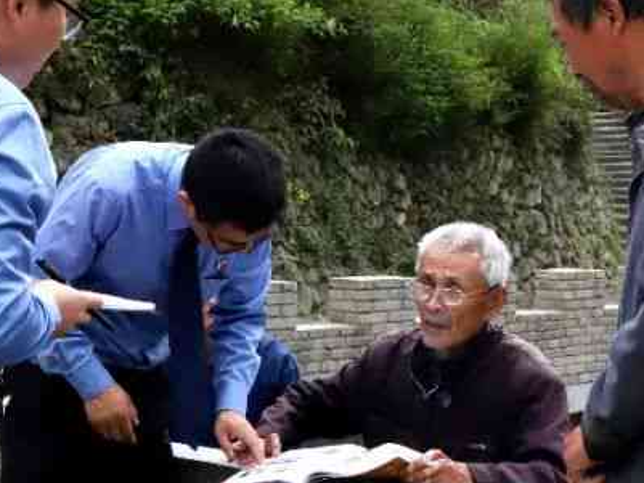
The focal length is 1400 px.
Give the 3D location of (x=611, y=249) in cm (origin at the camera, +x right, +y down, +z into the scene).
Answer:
(404, 11, 1954)

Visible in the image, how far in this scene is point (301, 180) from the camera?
15272 mm

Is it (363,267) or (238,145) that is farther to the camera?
(363,267)

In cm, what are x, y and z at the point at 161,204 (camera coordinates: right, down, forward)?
(-39, -9, 347)

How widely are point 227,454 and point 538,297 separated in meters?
7.65

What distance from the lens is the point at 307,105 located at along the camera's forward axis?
15.4 metres

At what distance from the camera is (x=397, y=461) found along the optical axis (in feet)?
10.3

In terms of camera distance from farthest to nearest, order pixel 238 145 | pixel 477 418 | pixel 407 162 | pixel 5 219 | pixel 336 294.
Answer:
pixel 407 162, pixel 336 294, pixel 477 418, pixel 238 145, pixel 5 219

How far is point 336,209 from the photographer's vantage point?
15.5 m

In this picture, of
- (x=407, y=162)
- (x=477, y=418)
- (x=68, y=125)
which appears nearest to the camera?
(x=477, y=418)

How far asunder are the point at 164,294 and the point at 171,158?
0.34 m

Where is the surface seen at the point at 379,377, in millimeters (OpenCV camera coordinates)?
(172, 403, 4199)

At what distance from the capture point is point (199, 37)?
47.4 ft

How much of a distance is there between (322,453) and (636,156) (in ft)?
4.37

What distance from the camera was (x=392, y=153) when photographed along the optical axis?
54.4 feet

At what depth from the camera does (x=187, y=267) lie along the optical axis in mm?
3514

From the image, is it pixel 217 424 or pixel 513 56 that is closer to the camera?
pixel 217 424

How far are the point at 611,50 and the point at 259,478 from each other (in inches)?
53.5

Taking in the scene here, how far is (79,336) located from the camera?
3289 mm

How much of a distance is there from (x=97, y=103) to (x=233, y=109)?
1534mm

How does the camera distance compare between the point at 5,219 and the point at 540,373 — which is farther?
the point at 540,373

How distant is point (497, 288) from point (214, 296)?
33.4 inches

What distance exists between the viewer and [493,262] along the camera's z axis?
3.98 metres
